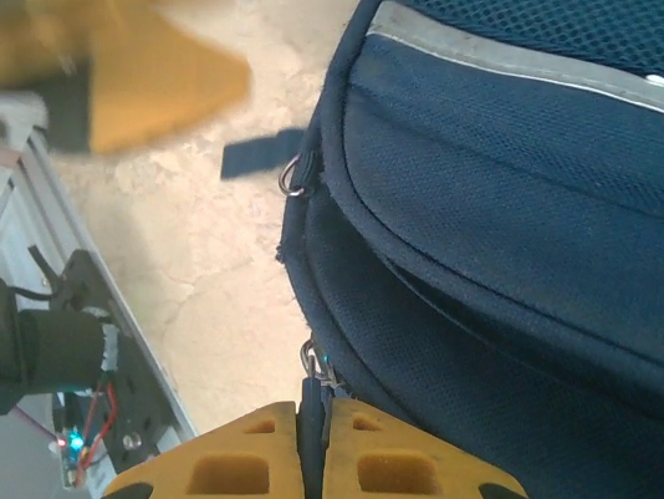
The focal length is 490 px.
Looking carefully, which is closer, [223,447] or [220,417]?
[223,447]

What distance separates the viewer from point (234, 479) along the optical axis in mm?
72

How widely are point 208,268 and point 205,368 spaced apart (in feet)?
0.23

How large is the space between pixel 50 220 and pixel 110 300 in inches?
6.54

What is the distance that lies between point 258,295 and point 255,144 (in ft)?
0.34

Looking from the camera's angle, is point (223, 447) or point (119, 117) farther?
point (119, 117)

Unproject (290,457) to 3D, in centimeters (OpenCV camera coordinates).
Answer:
(-0.6, 3.0, 7.0)

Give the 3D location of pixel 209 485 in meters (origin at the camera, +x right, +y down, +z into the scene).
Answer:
(-0.018, 0.034, 0.070)

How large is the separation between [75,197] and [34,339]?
190 millimetres

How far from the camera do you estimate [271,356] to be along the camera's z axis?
294 mm

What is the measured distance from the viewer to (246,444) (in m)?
0.07

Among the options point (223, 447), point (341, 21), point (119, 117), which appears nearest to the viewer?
point (223, 447)

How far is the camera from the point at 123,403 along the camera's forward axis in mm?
360

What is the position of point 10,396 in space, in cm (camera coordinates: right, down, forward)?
(-21.0, 9.6, 30.9)

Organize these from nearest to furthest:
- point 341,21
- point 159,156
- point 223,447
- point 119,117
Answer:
point 223,447 → point 119,117 → point 341,21 → point 159,156

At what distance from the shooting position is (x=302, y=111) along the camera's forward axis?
0.31 metres

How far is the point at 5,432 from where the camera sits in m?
0.49

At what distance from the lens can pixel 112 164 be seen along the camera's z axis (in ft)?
1.44

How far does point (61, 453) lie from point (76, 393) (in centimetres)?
5.1

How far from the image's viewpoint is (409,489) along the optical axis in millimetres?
73

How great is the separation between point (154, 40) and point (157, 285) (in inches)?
9.26

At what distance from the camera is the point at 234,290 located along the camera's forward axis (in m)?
0.32

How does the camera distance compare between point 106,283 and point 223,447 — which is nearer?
point 223,447
